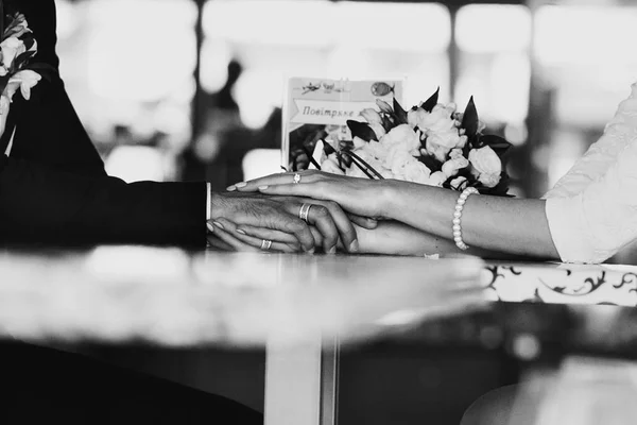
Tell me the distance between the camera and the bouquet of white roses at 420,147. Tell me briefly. Around 1.51 m.
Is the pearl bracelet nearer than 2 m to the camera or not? Yes.
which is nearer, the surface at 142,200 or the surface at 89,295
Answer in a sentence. The surface at 89,295 is in front.
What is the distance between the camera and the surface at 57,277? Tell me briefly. Looks like 0.90 m.
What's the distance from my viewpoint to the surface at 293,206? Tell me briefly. Close to 1.32 m.
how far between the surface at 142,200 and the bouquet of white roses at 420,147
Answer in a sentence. I'd say 0.42 m.
